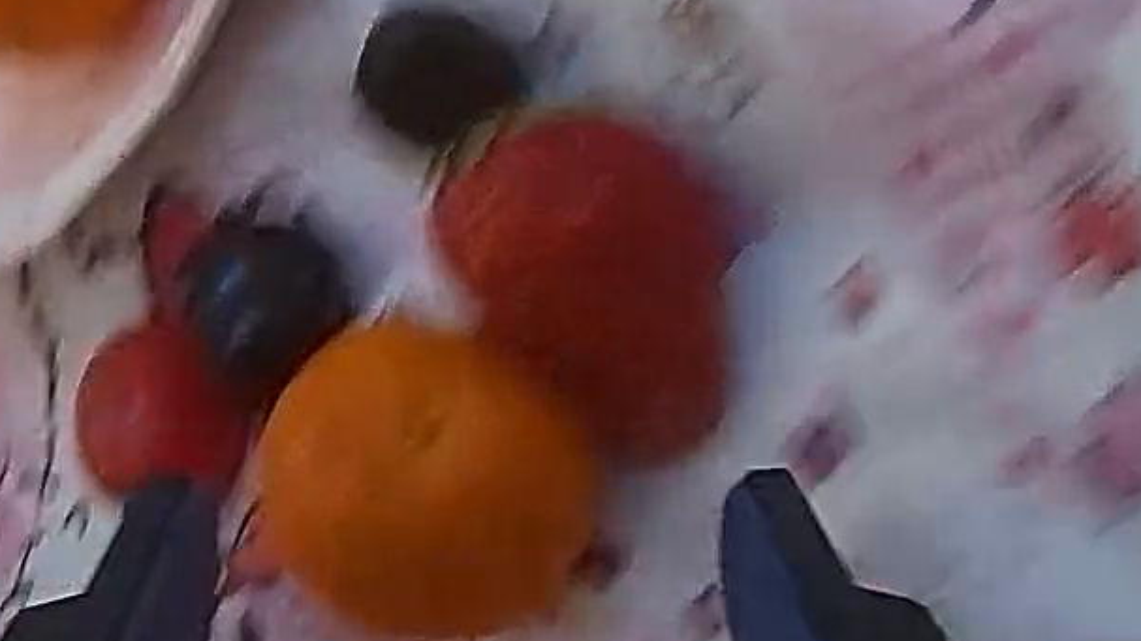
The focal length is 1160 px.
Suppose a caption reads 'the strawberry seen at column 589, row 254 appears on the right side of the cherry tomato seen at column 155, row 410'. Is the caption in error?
no
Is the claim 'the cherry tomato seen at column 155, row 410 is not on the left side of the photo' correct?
no
